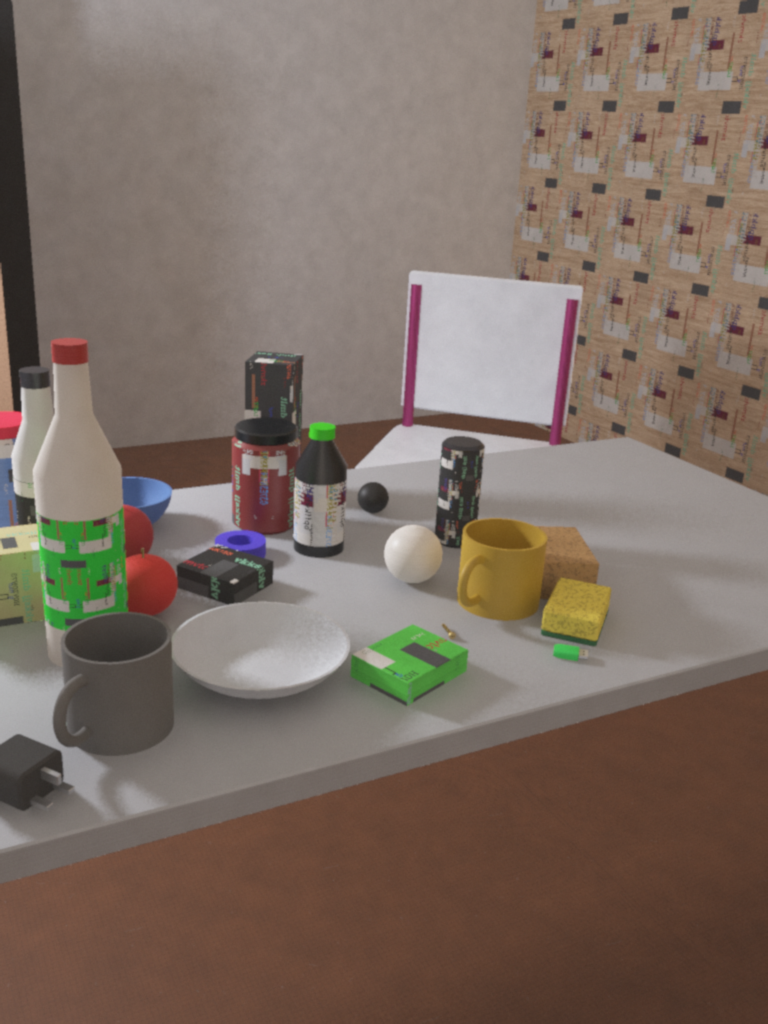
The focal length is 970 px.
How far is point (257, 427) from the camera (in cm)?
120.1
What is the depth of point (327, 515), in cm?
115.1
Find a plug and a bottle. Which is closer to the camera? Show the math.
Plug: at (569, 652), depth: about 96.7 cm
Bottle: at (320, 495), depth: about 113.9 cm
Comparison: 96.7 < 113.9
Closer: plug
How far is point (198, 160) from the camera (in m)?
3.435
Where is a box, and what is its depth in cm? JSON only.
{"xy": [409, 664], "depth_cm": 89.7}
